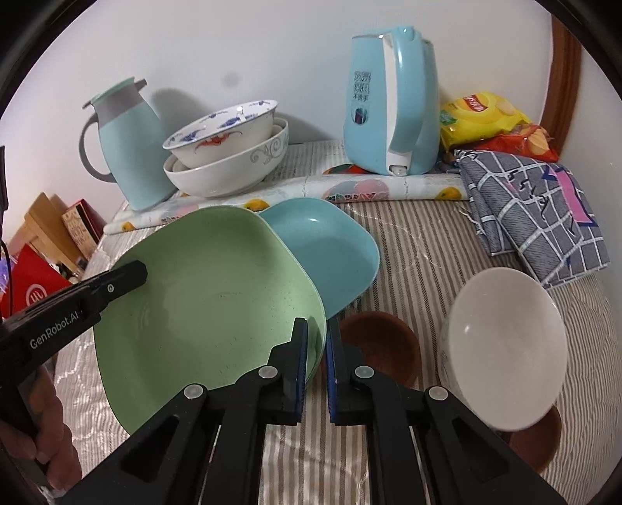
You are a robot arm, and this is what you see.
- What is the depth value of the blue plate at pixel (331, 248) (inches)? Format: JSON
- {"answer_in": 9.4}
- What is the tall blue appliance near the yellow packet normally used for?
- Boiling water
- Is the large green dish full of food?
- No, it's empty
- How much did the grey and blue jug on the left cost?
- The photo doesn't show what the jug cost, so I can't tell.
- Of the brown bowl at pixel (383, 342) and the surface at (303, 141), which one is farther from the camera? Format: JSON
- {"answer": "surface at (303, 141)"}
